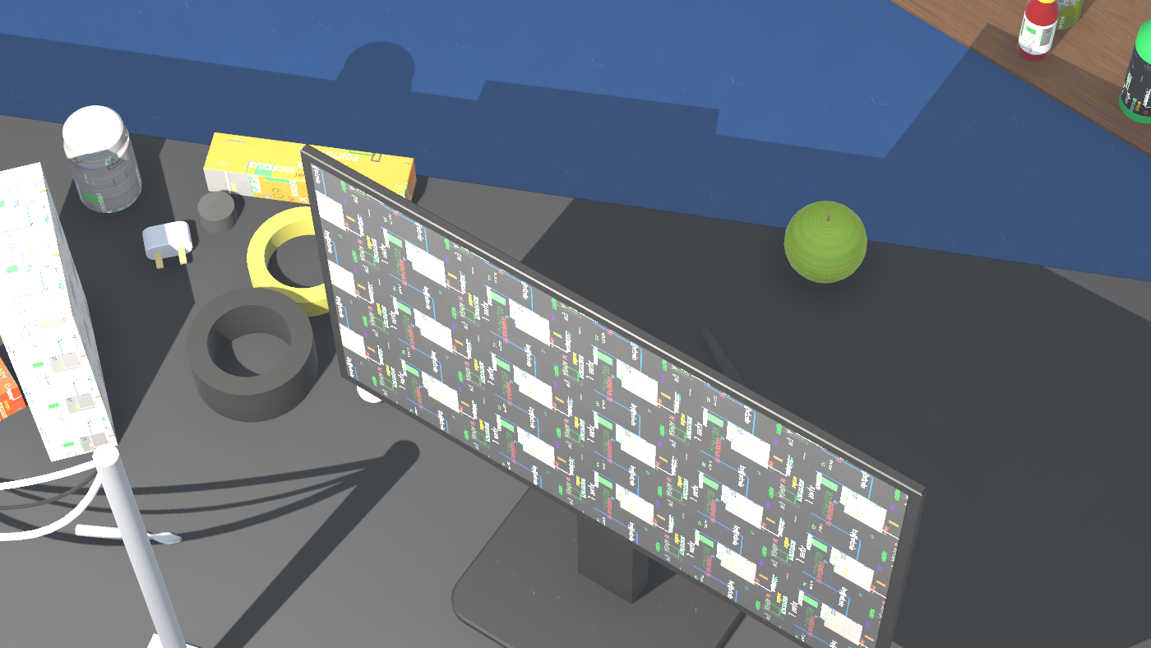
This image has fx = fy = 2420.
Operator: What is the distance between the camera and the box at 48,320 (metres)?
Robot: around 1.98 m
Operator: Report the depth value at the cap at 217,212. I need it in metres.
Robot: around 2.27 m
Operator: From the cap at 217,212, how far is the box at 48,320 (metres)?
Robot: around 0.33 m
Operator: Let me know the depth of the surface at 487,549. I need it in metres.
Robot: around 2.10 m
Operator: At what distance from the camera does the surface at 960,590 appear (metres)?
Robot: around 2.08 m
